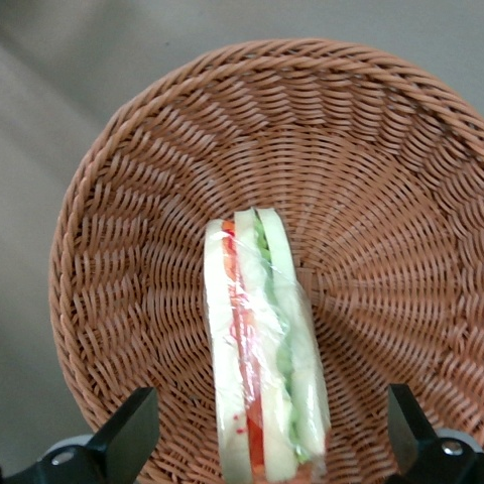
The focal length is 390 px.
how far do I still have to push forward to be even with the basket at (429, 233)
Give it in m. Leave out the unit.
0.103
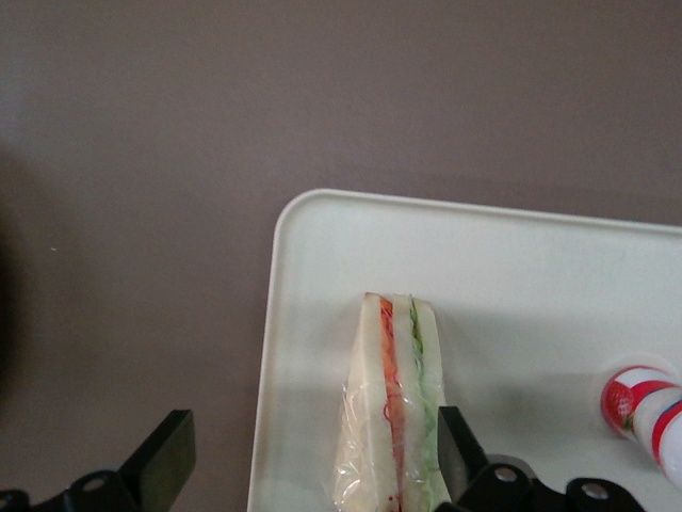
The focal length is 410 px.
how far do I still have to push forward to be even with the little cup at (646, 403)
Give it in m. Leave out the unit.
0.069
